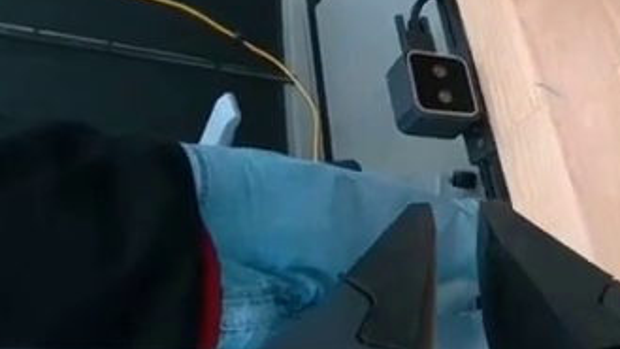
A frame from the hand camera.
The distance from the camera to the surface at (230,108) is 1238 millimeters.
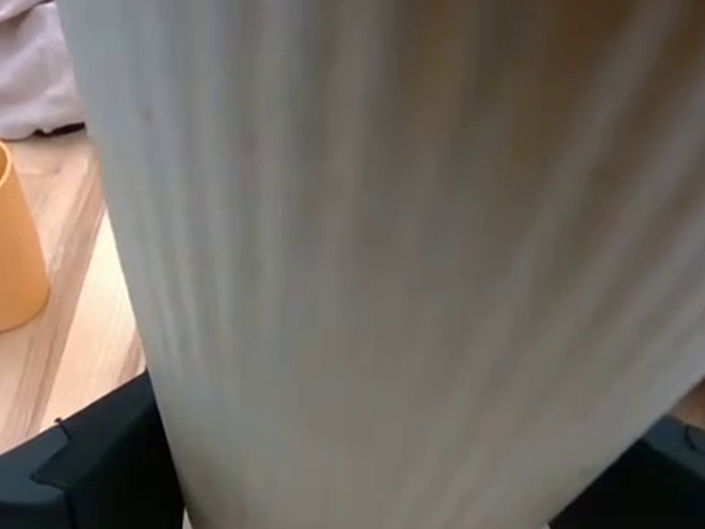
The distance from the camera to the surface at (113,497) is 65 millimeters.
